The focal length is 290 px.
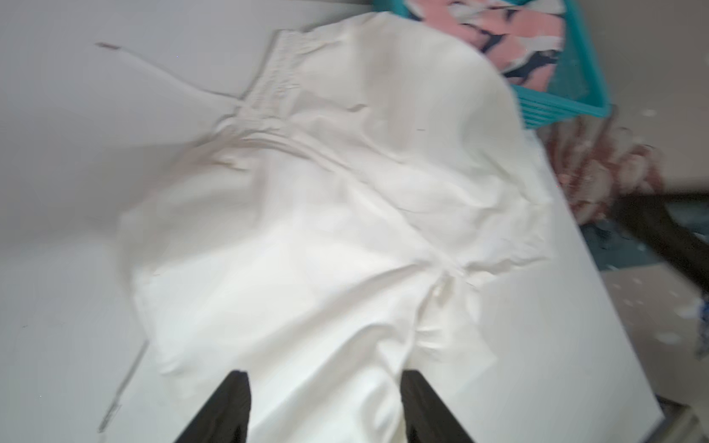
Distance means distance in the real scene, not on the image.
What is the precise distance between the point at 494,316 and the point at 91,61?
53.9 centimetres

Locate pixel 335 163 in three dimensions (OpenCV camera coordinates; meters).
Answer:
(-0.025, -0.067, 0.352)

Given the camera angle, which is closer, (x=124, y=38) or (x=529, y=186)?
(x=124, y=38)

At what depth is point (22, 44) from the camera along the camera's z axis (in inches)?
9.61

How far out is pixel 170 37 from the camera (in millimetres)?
308

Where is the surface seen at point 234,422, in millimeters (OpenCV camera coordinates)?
(-34, 52, 76)

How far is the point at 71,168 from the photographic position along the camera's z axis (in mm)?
236

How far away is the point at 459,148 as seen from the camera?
0.40m

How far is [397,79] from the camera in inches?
13.20

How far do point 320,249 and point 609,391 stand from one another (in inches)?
18.43

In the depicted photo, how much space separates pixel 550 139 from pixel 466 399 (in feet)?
1.54

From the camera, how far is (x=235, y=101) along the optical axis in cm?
32.0

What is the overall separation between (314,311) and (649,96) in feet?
1.85

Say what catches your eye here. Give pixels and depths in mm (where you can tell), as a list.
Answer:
- thin cord (171, 77)
- gathered waistband (278, 72): 354 mm

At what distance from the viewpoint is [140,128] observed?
0.882ft

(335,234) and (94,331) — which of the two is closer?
(94,331)

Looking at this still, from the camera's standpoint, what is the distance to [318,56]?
37.6 centimetres

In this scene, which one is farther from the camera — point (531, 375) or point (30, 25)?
point (531, 375)
